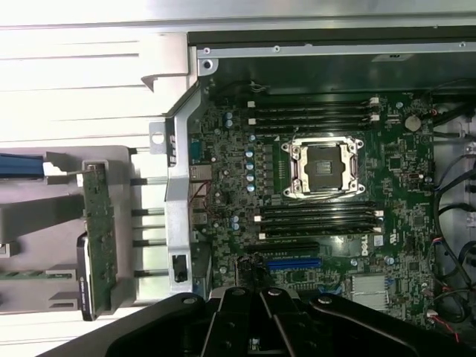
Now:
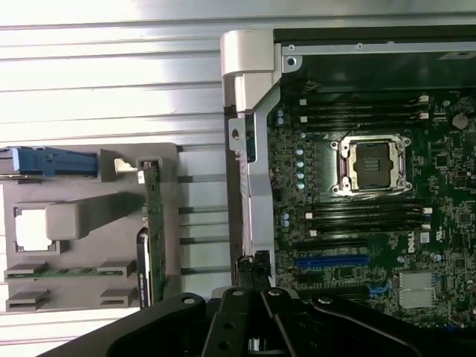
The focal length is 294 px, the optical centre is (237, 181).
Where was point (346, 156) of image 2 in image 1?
[297, 158]
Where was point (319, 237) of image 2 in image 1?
[270, 240]
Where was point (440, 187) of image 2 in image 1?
[394, 189]
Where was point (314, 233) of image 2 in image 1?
[263, 236]
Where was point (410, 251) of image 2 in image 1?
[363, 254]
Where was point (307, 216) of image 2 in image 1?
[256, 218]
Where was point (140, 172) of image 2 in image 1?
[79, 175]
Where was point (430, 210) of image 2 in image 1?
[381, 212]
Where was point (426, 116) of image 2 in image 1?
[377, 118]
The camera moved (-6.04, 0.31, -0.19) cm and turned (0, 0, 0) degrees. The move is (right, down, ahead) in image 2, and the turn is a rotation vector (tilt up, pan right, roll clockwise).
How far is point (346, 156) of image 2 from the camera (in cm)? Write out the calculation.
Same point in image 1: (297, 158)
Lens distortion: small
With the camera's turn undone = (297, 158) rotated by (0, 0, 0) degrees = (297, 158)
Disparity in x = 297 - 346 = -49 px
Pixels from centre = 297 - 237 = 60 px
Depth = (focal length · move right - pixels from centre · move ahead) / disparity = (294 · (-6.04) - 60 · (-0.19)) / (-49) = (-1775.76 - (-11.4)) / (-49) = -1764.36 / (-49) = 36.0 cm
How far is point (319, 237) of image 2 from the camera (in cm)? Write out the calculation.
Same point in image 1: (270, 240)
Lens distortion: small
With the camera's turn undone = (270, 240) rotated by (0, 0, 0) degrees = (270, 240)
Disparity in x = 270 - 319 = -49 px
Pixels from centre = 270 - 237 = 33 px
Depth = (focal length · move right - pixels from centre · move ahead) / disparity = (294 · (-6.04) - 33 · (-0.19)) / (-49) = (-1775.76 - (-6.27)) / (-49) = -1769.49 / (-49) = 36.1 cm
